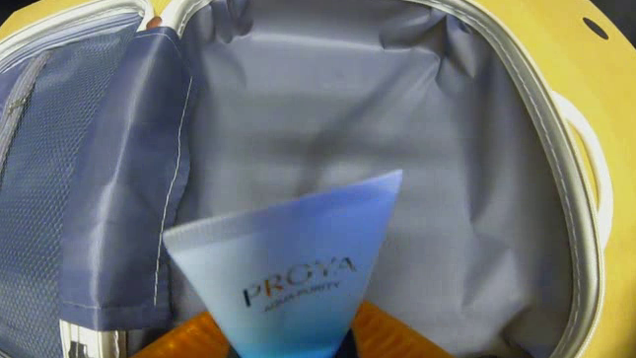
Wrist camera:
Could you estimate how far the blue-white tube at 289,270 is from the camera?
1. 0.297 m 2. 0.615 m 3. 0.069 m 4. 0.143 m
3. 0.069 m
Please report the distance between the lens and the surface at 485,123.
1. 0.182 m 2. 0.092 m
1. 0.182 m
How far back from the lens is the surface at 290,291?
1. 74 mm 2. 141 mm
1. 74 mm
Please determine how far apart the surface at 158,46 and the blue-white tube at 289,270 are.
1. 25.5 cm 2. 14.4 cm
2. 14.4 cm
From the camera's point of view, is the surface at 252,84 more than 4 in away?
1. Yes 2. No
1. Yes
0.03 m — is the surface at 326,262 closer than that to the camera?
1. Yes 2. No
2. No
